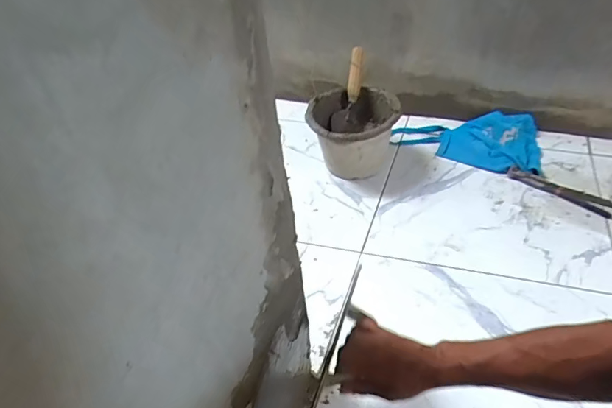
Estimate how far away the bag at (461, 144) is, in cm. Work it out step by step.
Edges: (392, 144), (540, 147)
Physical span ≈ 39.8 cm
Span in the image = √((540 − 392)² + (147 − 144)²) = 148 px
Focal length ≈ 440 px
Depth = focal length × physical span / span in the image = 440 × 39.8 / 148 = 118.3 cm
